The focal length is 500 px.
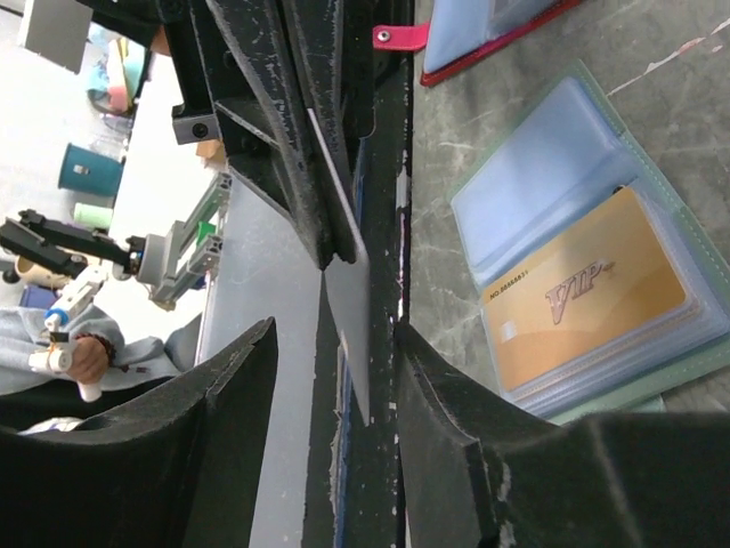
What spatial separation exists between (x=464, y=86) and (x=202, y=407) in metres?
0.30

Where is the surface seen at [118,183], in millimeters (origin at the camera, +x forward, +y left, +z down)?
(2580, 1314, -482)

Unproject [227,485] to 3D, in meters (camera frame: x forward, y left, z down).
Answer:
(0.089, 0.025, 0.038)

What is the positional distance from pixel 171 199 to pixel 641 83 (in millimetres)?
2626

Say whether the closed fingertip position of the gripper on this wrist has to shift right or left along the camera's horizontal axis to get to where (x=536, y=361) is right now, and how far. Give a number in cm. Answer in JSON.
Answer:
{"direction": "right", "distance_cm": 8.3}

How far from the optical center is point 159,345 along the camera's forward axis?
3.629 ft

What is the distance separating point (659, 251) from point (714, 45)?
0.288 feet

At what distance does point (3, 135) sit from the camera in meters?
2.43

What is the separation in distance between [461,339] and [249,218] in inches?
19.45

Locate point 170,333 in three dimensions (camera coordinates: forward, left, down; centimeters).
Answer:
(117.3, 46.7, 14.4)

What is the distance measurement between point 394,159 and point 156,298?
2.820 ft

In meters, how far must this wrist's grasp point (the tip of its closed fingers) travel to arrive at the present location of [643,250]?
0.12

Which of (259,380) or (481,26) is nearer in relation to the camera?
(259,380)

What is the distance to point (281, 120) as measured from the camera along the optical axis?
0.432ft

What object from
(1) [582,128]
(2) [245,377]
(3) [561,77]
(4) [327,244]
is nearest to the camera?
(2) [245,377]

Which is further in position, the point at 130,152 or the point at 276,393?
the point at 130,152

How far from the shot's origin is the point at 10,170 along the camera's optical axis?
242.8 centimetres

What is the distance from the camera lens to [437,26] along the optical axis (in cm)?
35.4

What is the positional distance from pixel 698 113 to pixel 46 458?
0.759 ft

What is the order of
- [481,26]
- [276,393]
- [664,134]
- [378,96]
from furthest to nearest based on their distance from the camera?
[276,393], [378,96], [481,26], [664,134]

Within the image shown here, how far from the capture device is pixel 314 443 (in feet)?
1.26

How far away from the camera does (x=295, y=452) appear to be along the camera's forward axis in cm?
41.3

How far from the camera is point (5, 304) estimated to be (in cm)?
234.4

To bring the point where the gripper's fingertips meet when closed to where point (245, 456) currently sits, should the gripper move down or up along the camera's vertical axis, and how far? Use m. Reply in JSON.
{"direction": "down", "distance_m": 0.020}

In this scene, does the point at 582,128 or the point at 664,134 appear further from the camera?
the point at 582,128

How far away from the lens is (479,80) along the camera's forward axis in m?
0.32

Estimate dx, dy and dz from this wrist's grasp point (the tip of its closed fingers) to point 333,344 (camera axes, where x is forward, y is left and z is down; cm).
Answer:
(24.4, 1.5, 3.8)
